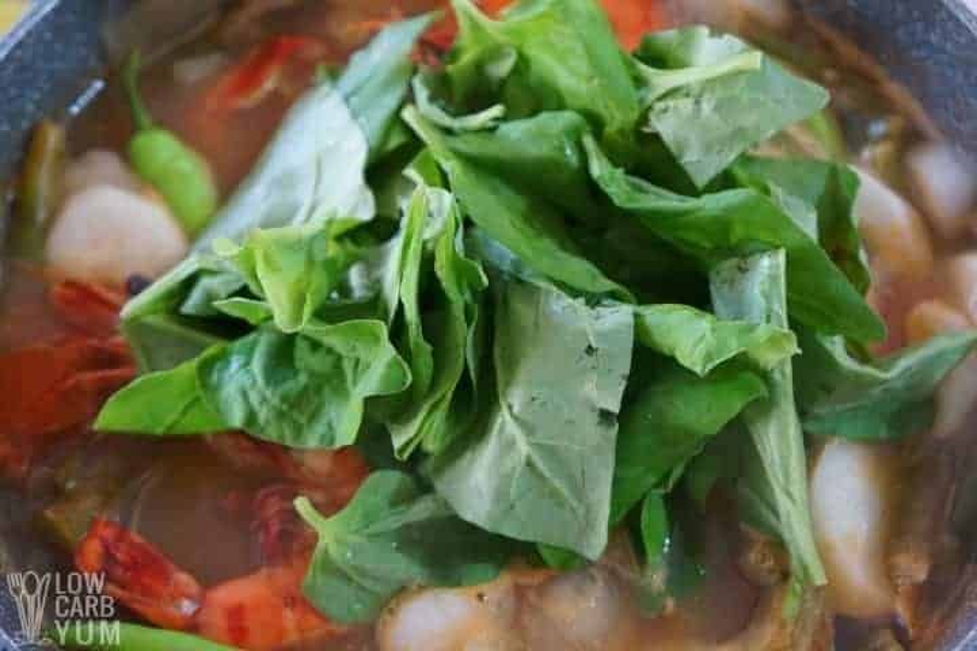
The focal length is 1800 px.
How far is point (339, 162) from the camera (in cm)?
50.3
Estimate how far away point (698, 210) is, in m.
0.447
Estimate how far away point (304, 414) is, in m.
0.452
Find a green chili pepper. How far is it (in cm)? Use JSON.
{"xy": [168, 162], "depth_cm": 54.4}
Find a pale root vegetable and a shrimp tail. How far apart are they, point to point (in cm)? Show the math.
Pale root vegetable: pixel (854, 525), depth ≈ 47.1 cm
Shrimp tail: pixel (140, 575), depth ≈ 47.4 cm
Gap in the image plane ≈ 18.8 cm
Depth gap = 47.4 − 47.1 = 0.3 cm
Total distance = √(gap in the image plane² + depth gap²) = √(18.8² + 0.3²) = 18.8 cm
